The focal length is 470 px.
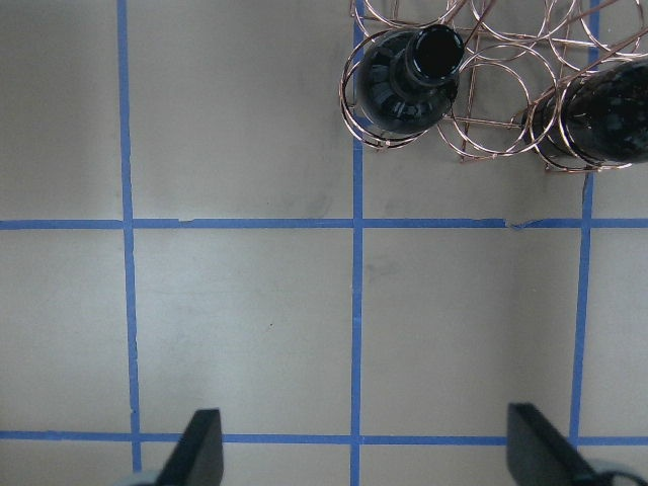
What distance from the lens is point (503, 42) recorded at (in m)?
0.48

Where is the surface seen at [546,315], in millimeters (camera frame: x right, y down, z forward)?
(234, 77, 501)

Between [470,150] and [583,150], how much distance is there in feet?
0.45

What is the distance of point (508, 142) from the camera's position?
19.12 inches

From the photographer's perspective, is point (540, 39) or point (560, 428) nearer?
point (540, 39)

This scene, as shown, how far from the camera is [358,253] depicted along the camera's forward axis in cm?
49.9

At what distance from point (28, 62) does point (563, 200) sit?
0.58 metres

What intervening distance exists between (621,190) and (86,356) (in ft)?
1.96

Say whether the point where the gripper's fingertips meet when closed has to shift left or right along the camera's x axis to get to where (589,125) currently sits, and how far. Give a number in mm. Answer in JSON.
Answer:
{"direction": "right", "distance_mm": 178}

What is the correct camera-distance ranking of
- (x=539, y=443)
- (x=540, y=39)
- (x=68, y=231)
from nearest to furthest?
1. (x=539, y=443)
2. (x=540, y=39)
3. (x=68, y=231)

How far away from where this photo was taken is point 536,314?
0.50 m

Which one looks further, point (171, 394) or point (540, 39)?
point (171, 394)

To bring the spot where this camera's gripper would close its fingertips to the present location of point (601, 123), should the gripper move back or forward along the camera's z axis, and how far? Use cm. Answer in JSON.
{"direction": "forward", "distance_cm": 16.9}

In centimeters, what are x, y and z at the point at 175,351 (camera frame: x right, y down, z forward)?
(-16.4, 11.9, 51.4)

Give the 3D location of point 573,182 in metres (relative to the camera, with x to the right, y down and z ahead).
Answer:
(0.256, -0.063, 0.488)

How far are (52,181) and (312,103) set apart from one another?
0.29 m

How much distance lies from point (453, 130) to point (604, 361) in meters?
0.30

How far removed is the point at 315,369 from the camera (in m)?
0.51

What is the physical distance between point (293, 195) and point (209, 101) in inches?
5.13

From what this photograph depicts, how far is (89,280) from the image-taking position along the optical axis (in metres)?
0.51

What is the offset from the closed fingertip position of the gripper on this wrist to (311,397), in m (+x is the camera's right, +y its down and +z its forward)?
(-0.028, 0.111, 0.355)

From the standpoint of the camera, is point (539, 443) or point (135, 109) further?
point (135, 109)

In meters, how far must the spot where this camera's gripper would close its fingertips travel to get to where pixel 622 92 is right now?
0.29

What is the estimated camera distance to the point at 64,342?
515 millimetres

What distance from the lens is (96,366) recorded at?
1.696ft

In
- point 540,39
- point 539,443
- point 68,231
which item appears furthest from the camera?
point 68,231

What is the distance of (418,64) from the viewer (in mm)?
233
